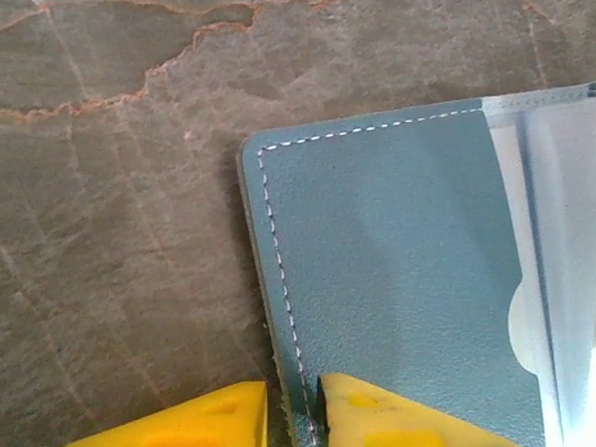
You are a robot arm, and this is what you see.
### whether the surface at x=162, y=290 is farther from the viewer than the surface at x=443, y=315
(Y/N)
N

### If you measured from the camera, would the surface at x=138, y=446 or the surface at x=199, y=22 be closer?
the surface at x=138, y=446

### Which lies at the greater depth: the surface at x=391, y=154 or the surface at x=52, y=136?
the surface at x=391, y=154

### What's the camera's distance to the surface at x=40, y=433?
80 mm

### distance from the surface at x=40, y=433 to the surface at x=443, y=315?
82 mm

